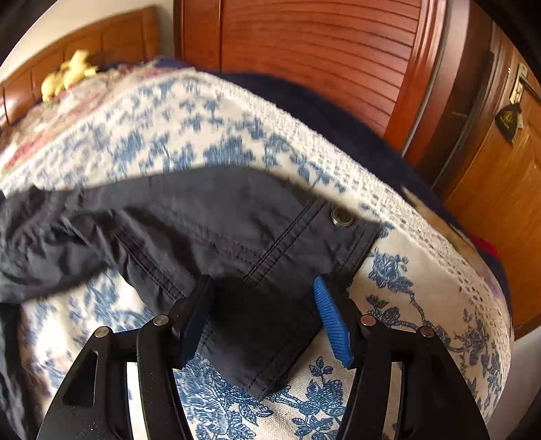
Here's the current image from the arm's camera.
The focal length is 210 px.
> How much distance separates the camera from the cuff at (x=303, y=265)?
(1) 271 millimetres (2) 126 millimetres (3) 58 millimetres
2
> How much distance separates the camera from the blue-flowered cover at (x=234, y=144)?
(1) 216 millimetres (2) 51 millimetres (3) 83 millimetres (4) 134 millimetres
1
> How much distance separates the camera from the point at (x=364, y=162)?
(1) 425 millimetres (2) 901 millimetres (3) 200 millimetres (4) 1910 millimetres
3
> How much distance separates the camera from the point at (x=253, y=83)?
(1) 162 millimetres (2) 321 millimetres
2
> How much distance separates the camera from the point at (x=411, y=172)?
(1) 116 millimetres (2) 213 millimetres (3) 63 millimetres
2
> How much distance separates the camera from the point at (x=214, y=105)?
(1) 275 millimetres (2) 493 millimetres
1
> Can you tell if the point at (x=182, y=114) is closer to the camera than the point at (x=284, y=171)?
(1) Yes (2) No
2
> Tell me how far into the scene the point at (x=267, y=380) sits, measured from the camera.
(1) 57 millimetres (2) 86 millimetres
2
